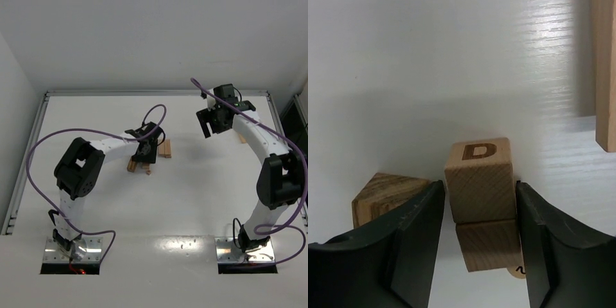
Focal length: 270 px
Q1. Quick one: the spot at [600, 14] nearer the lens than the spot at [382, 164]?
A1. yes

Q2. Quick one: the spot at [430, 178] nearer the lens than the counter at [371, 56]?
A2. no

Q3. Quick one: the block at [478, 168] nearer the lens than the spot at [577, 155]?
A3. yes

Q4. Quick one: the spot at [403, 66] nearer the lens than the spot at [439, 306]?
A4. yes

